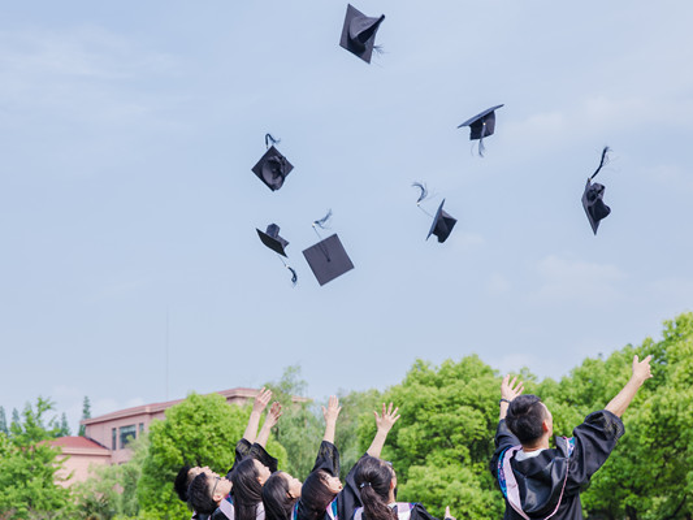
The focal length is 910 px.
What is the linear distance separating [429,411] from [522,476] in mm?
25344

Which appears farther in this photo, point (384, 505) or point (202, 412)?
point (202, 412)

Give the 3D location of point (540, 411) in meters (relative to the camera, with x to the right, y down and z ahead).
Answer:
(0.83, 0.65, 3.93)

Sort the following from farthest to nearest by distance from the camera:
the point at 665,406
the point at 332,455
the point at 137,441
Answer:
the point at 137,441 → the point at 665,406 → the point at 332,455

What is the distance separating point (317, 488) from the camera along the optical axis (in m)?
5.10

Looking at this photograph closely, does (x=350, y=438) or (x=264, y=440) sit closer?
(x=264, y=440)

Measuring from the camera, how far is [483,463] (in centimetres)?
2817

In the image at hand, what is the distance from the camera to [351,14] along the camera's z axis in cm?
914

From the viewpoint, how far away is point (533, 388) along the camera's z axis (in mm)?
28507

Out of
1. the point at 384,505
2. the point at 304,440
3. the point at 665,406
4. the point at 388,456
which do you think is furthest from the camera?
the point at 304,440

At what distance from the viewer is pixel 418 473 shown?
88.8 ft

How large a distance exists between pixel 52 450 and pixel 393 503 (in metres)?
31.3

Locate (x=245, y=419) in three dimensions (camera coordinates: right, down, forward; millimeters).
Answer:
(-3578, 5618, 32134)

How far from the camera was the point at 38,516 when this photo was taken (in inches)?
1243

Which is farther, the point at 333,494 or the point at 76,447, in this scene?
the point at 76,447

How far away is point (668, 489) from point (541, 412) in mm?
21315

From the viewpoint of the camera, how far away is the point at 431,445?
28.7 m

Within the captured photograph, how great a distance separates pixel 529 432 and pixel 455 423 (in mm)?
24764

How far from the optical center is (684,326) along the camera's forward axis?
2445cm

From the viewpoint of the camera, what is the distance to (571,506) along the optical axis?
13.1 feet

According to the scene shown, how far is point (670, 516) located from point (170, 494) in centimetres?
1558

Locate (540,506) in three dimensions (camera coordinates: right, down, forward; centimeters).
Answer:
(83, 106, 391)

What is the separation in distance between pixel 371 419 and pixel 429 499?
4969 mm
